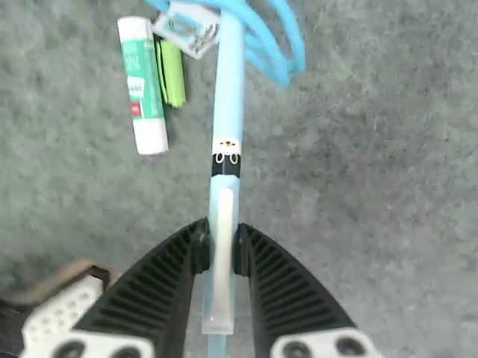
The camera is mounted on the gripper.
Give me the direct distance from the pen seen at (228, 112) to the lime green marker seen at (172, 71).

10.0 cm

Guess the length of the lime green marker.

4.2 cm

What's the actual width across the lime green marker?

1.6 cm

